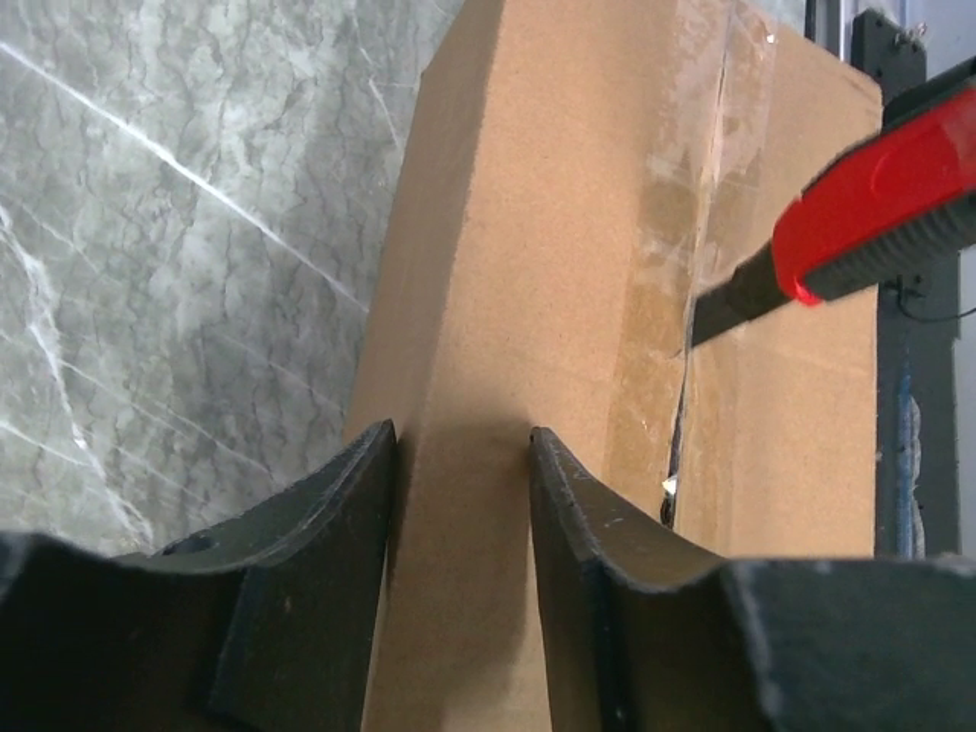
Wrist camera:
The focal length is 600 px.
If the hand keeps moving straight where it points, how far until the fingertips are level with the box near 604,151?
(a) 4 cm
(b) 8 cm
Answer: b
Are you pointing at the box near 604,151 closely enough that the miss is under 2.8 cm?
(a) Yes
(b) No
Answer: b
